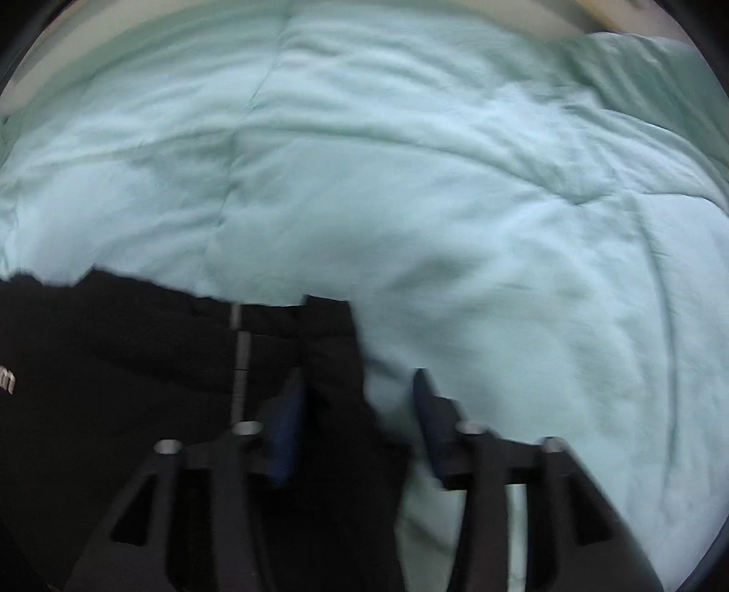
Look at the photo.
What distance is pixel (408, 376) from the camera at?
A. 0.135 m
B. 0.209 m
A

If you stretched a string from pixel (281, 119) straight to pixel (170, 308), how long would it be?
A. 0.160 m
B. 0.277 m
A

the depth at pixel (308, 151)?
A. 1.062 m
B. 0.171 m
C. 0.578 m
D. 0.315 m
B

Work out whether pixel (170, 308) or pixel (230, 79) is the more distant one.
A. pixel (170, 308)
B. pixel (230, 79)
B

How far from the camera would you say pixel (471, 211) is?
A. 0.086 m
B. 0.171 m
C. 0.121 m
B

